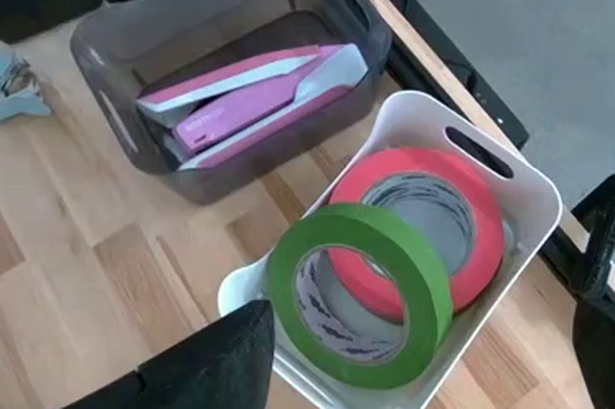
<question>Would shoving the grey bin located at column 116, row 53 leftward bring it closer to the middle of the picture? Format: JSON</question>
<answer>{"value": "no"}</answer>
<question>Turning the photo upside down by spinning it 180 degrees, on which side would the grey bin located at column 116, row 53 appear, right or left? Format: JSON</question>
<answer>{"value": "right"}</answer>
